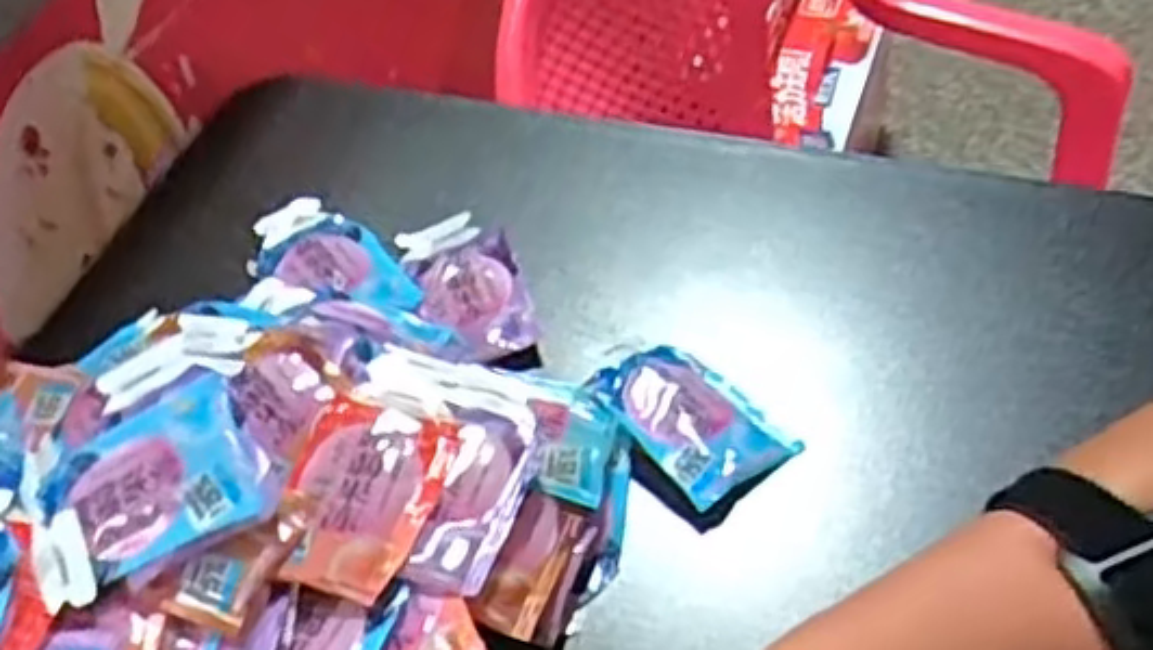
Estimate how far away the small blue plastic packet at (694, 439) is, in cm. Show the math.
Edge pixels: (638, 351), (753, 479)
True size ≈ 6.0 cm
Apparent size = sqrt((753 - 638)^2 + (479 - 351)^2) = 172 px
Focal length ≈ 1210 px
Depth = focal length * true size / apparent size = 1210 * 6.0 / 172 = 42.2 cm
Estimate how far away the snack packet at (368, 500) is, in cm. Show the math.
Edge pixels: (392, 408), (330, 594)
True size ≈ 5.9 cm
Apparent size = sqrt((392 - 330)^2 + (594 - 408)^2) = 196 px
Depth = focal length * true size / apparent size = 1210 * 5.9 / 196 = 36.4 cm
